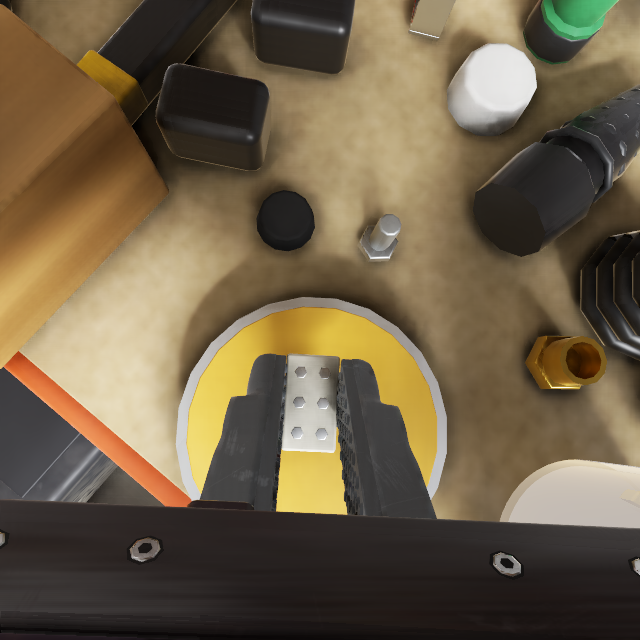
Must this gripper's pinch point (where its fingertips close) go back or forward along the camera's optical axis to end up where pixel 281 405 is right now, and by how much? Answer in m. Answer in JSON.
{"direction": "back", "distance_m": 0.033}

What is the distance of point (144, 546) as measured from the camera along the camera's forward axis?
6.5 cm

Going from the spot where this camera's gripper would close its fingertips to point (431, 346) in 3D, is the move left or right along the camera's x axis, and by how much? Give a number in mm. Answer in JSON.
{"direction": "right", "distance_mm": 55}

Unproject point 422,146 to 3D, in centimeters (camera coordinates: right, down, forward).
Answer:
(5.1, -8.6, 23.6)

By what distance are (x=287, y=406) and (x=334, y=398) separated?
0.02m

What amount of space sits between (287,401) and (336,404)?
16mm

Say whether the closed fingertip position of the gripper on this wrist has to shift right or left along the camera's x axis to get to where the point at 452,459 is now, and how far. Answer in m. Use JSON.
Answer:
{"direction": "right", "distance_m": 0.063}

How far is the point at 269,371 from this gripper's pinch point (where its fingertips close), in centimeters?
2.3

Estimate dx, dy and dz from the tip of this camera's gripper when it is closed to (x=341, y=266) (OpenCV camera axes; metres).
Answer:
(0.013, -0.047, 0.062)

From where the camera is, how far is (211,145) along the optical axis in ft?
0.67

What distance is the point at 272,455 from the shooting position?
107 millimetres

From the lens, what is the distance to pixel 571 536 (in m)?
0.07

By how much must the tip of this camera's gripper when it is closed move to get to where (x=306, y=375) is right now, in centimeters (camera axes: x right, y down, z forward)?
(-0.2, -0.3, -0.3)

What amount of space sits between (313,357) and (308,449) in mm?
30

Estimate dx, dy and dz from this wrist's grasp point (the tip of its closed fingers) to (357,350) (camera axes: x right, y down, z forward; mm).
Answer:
(18, -9, 34)

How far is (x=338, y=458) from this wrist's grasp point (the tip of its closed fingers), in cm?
4.5

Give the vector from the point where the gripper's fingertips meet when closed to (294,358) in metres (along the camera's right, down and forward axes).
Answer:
(-0.006, -0.008, -0.003)

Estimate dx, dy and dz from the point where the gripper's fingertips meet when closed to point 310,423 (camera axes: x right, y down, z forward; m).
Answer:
(0.000, 0.013, -0.005)

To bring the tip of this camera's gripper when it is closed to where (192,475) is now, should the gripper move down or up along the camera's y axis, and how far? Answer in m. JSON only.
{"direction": "down", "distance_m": 0.039}

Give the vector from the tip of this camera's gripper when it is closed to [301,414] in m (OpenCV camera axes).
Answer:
(-0.003, 0.010, -0.005)
